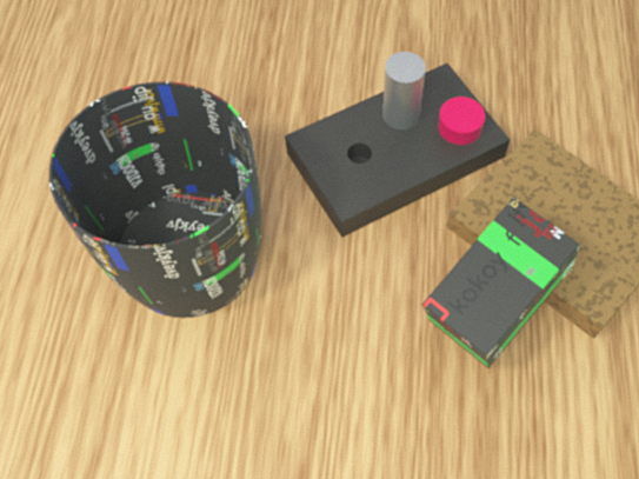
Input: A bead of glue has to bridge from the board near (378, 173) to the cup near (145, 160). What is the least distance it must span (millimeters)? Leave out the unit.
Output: 39
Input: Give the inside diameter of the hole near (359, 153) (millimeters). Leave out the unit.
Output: 15
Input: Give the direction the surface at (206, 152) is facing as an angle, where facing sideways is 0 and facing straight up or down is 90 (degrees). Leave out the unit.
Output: 5
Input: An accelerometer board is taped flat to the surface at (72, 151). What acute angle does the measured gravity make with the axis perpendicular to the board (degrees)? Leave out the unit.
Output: 89
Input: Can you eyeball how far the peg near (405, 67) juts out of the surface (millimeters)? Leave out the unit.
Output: 41
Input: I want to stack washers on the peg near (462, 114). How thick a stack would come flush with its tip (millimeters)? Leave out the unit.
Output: 11
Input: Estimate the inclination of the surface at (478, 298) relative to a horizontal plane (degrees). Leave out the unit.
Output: 16
